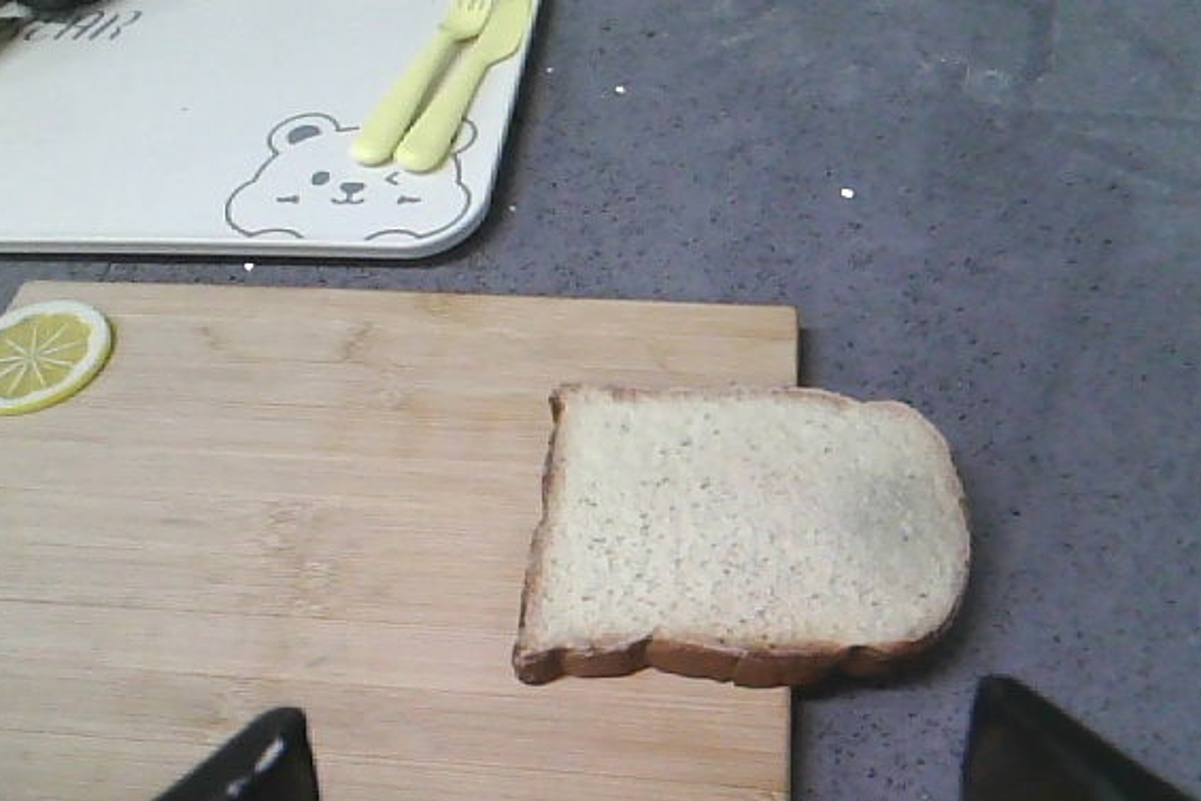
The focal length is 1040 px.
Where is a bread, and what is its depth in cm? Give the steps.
Location: (747, 536)
Endpoints: (533, 534), (967, 538)
Apparent size = sqrt((967 - 533)**2 + (538 - 534)**2) = 434 px
Real size ~ 13.8 cm
Distance = focal length * real size / apparent size = 1040 * 13.8 / 434 = 33.1 cm
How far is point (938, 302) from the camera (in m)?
0.43
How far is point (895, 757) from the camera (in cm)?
32.2
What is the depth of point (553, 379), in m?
0.40
